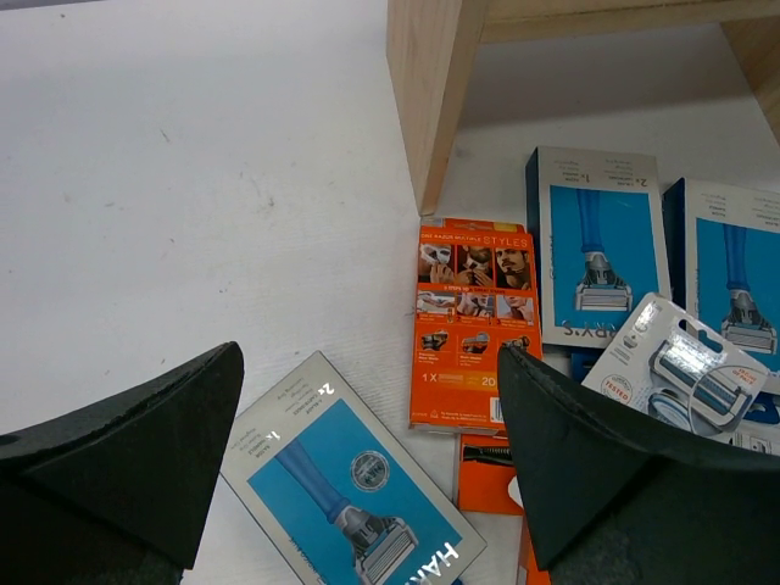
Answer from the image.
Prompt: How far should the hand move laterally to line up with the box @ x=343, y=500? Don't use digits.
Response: three centimetres to the left

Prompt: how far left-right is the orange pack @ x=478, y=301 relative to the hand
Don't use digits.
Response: eight centimetres to the right

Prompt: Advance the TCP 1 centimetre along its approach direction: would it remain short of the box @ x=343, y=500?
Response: yes

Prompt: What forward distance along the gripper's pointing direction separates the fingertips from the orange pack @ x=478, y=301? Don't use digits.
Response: sixteen centimetres

